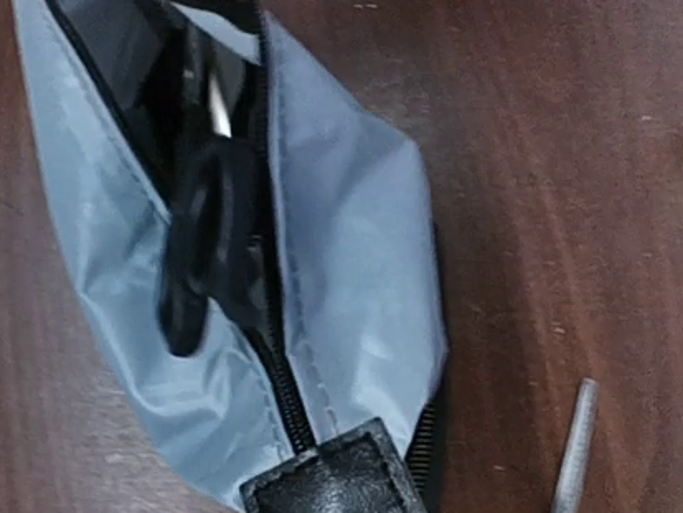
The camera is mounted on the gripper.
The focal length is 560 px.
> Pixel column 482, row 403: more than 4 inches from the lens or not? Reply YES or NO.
YES
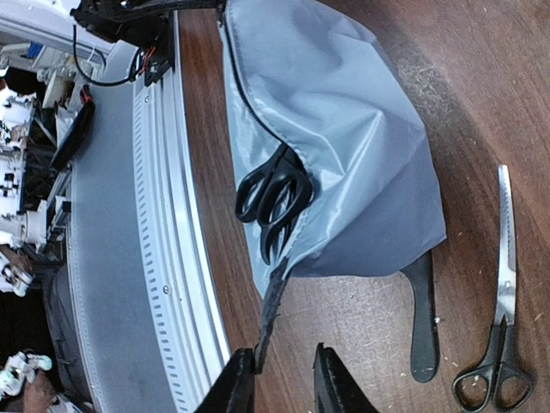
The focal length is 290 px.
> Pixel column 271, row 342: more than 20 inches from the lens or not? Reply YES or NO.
NO
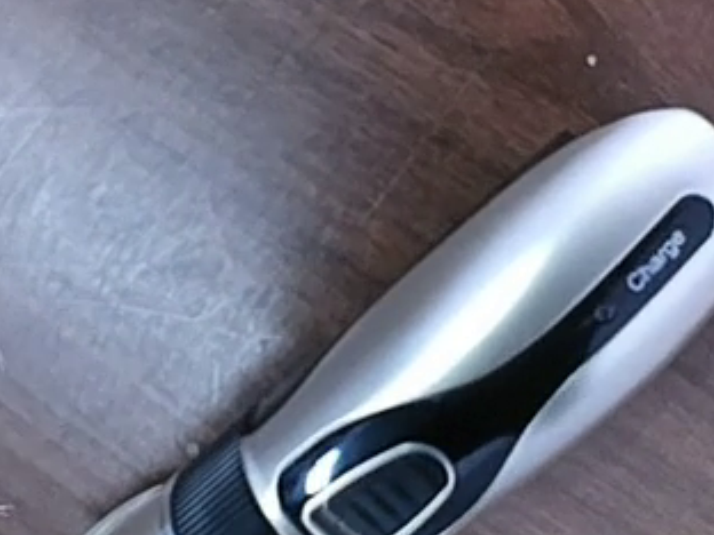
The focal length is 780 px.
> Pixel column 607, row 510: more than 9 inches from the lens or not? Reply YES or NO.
NO
